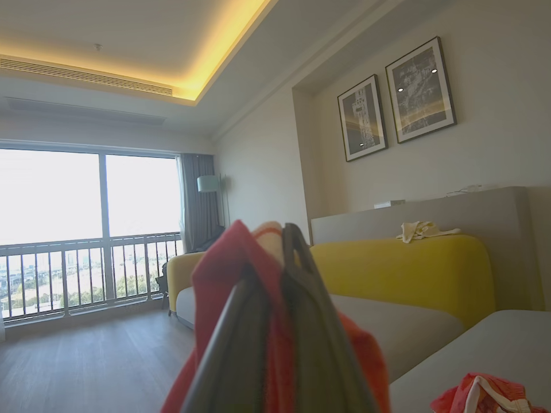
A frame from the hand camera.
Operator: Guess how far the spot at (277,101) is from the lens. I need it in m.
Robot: 2.737 m
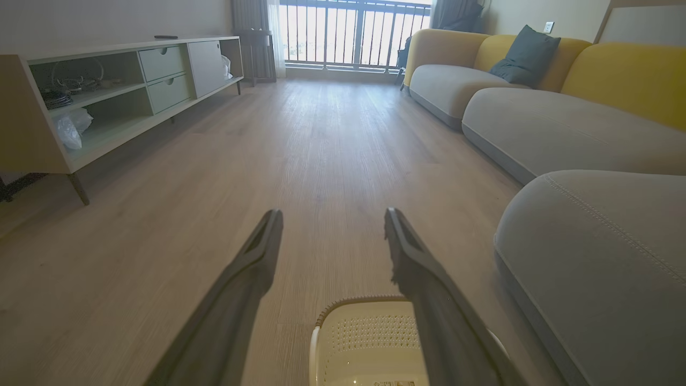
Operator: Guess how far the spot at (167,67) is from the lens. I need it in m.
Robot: 1.370 m
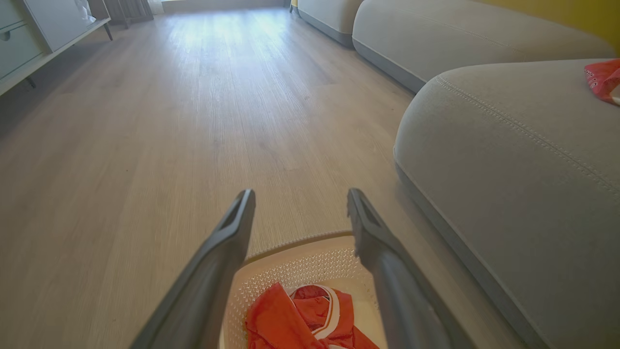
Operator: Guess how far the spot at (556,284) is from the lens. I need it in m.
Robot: 0.305 m
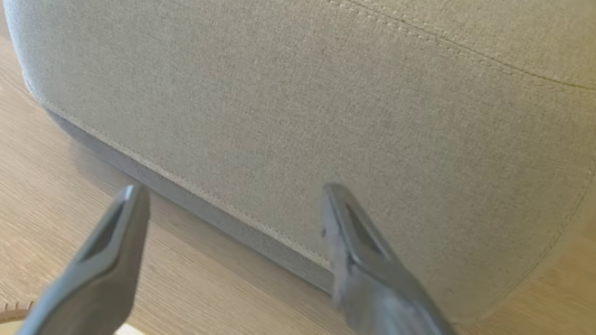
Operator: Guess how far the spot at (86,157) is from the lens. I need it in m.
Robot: 0.583 m
